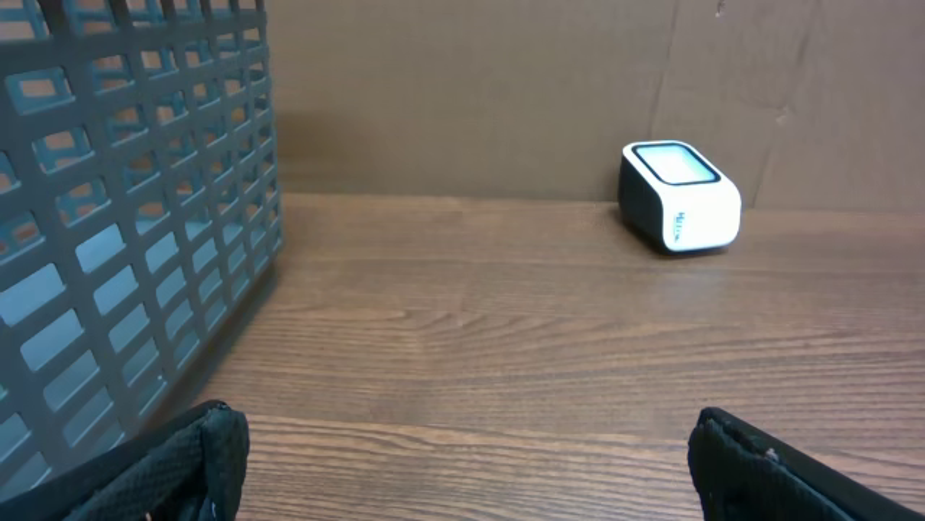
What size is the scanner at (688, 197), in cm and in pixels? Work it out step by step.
True span ≈ 12.5 cm
Edges: (617, 197), (740, 197)
Span in pixels = 740 − 617 = 123 px
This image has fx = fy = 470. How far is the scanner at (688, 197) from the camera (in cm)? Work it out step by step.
Depth = focal length × true span / span in pixels = 470 × 12.5 / 123 = 47.8 cm
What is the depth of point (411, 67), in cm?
55.7
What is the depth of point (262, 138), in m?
0.365
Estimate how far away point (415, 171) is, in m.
0.622
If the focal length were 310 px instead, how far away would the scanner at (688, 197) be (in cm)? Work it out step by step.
Depth = focal length × true span / span in pixels = 310 × 12.5 / 123 = 31.5 cm
